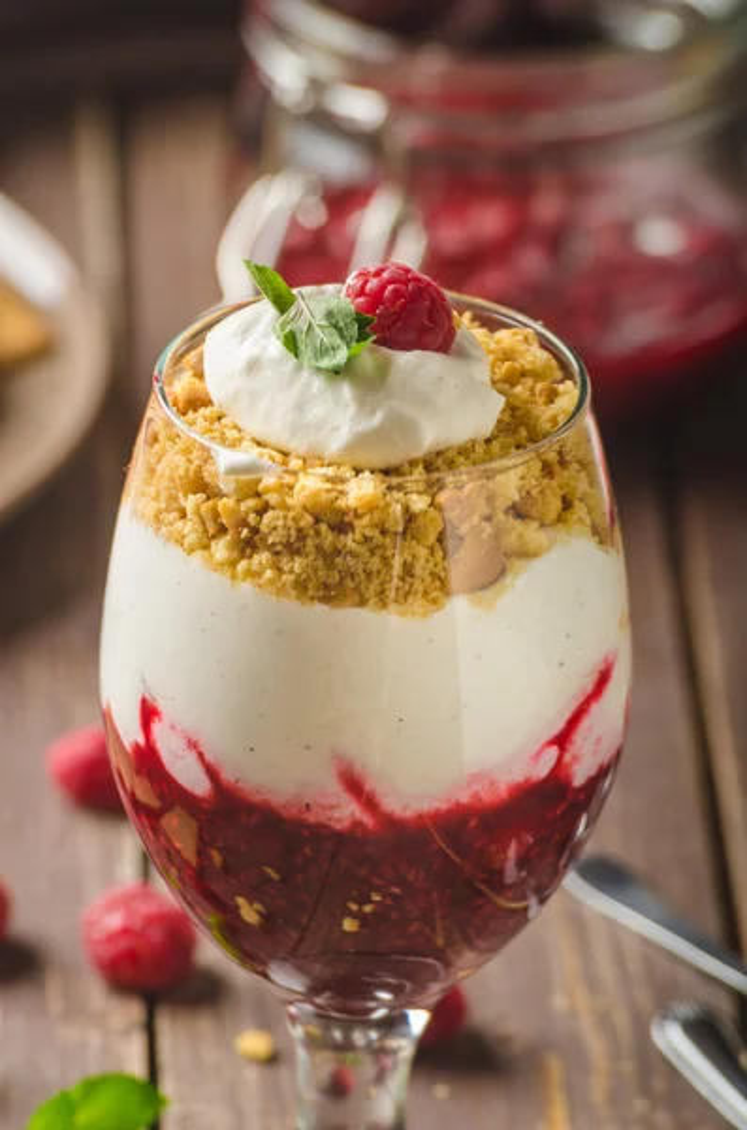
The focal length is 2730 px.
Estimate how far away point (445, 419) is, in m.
0.401
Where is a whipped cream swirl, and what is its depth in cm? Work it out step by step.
Location: (354, 400)
Opposite edges: (207, 373), (497, 415)
Size in the image = sqrt((497 - 207)^2 + (415 - 373)^2) = 293 px
True size: about 4.3 cm
Depth = focal length * true size / size in the image = 2730 * 4.3 / 293 = 40.1 cm
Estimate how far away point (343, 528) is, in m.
0.392
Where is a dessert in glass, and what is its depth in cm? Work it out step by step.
Location: (365, 650)
Opposite edges: (358, 1125), (373, 274)
Size in the image = sqrt((373 - 358)^2 + (1125 - 274)^2) = 851 px
True size: about 12.7 cm
Depth = focal length * true size / size in the image = 2730 * 12.7 / 851 = 40.7 cm
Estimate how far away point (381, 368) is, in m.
0.405
